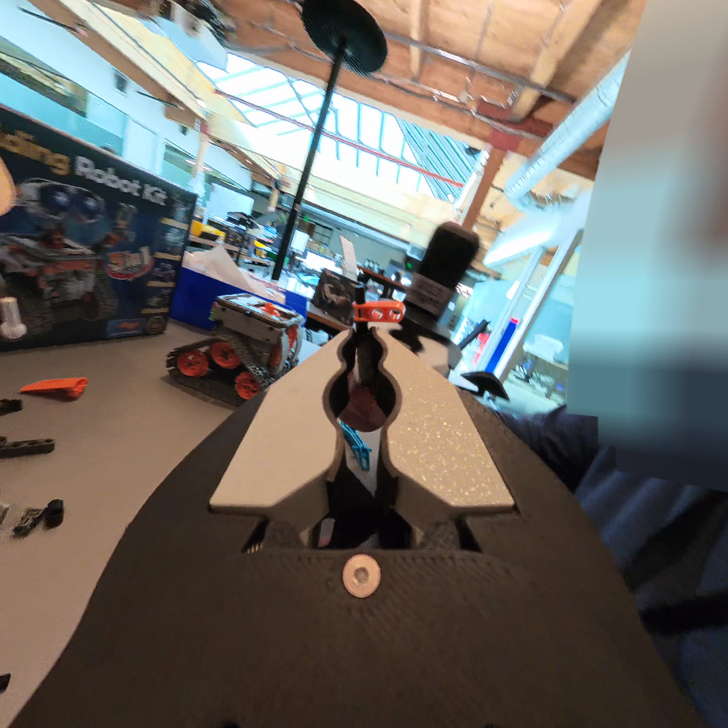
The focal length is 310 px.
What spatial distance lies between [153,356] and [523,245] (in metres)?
5.637

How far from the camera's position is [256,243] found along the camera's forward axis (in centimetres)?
343.2

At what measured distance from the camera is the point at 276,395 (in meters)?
0.093

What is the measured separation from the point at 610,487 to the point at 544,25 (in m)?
4.050

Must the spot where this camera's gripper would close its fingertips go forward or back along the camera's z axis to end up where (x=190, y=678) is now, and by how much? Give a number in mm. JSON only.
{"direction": "back", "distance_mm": 112}

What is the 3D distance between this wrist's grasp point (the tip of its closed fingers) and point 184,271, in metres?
0.520

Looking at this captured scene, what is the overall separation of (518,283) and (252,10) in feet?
15.619

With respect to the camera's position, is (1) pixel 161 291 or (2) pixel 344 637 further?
(1) pixel 161 291

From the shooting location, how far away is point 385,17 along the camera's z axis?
10.328ft

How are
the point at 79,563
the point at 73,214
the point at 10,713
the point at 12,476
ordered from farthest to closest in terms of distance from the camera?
the point at 73,214 > the point at 12,476 > the point at 79,563 > the point at 10,713

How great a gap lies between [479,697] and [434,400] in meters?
0.061

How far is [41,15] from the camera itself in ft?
14.524

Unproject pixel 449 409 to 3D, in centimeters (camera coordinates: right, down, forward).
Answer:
(2.4, 1.3, 8.7)

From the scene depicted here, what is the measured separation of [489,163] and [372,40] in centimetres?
290.2

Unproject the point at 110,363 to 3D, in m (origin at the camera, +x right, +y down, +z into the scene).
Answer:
(-0.307, -0.001, 0.370)

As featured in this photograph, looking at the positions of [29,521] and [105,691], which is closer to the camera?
[105,691]

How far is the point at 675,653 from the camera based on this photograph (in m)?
0.178

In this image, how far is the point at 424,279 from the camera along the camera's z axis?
0.919 ft

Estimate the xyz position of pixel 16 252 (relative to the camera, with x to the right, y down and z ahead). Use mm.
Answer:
(-328, -105, 288)

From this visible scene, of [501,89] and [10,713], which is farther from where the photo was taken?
[501,89]

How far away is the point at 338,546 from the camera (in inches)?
9.77

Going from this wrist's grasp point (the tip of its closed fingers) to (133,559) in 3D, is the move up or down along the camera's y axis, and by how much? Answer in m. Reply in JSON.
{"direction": "down", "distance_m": 0.051}

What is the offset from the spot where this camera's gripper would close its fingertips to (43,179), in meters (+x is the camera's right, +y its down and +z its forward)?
(-0.297, -0.156, 0.131)

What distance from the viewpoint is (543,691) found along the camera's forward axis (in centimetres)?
3.8

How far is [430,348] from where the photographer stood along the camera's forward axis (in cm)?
22.4

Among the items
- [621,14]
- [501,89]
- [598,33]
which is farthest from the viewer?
[501,89]

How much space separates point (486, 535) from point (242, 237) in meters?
3.449
